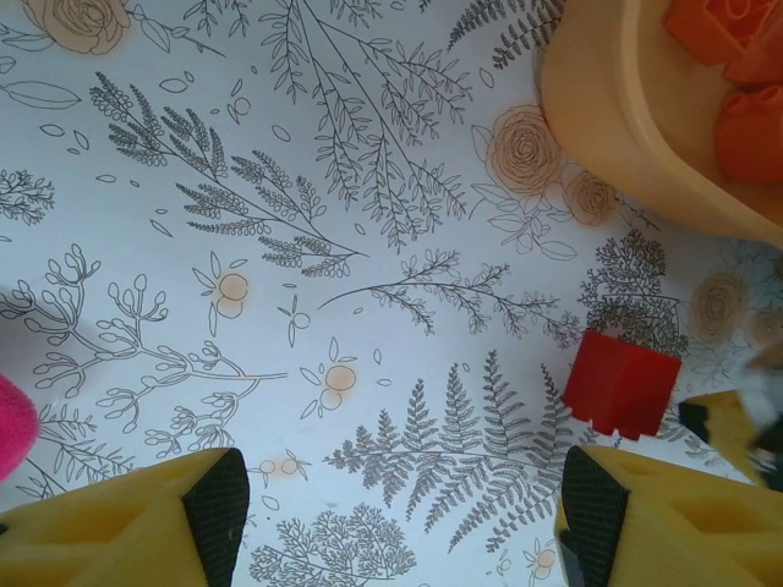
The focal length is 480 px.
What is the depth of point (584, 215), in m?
0.226
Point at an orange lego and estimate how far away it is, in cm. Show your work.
Location: (749, 129)
Edge pixels: (748, 93), (748, 181)
Apparent size = 181 - 93 = 88 px
Physical size ≈ 4.2 cm
Distance = focal length · physical size / apparent size = 480 · 4.2 / 88 = 22.9 cm
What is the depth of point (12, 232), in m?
0.160
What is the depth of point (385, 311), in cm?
20.4
